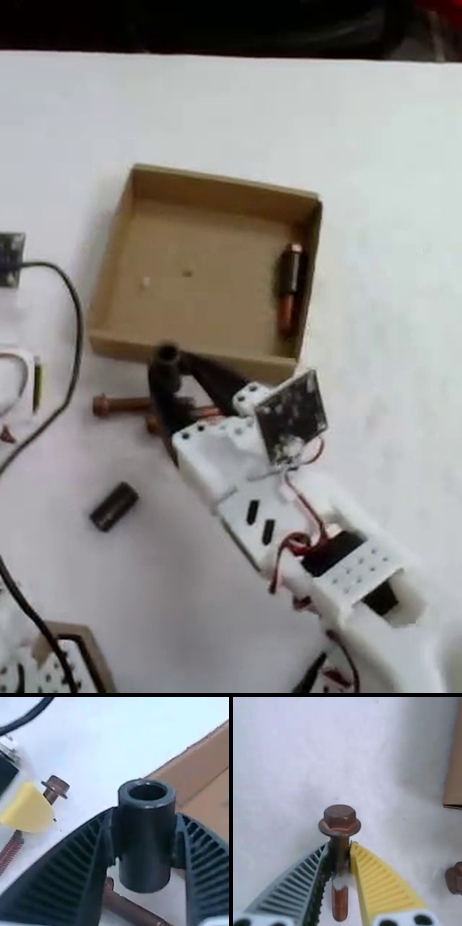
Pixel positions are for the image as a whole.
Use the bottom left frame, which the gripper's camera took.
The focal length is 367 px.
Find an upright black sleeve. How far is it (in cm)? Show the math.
Position in the image: (146, 846)
Edge pixels: (138, 892), (146, 780)
Size in the image = √((146 - 138)² + (892 - 780)²) = 112 px
Actual size ≈ 3.8 cm
Depth = focal length × actual size / size in the image = 367 × 3.8 / 112 = 12.5 cm
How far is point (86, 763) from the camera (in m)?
0.337
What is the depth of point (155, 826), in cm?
11.5
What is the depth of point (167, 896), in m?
0.214
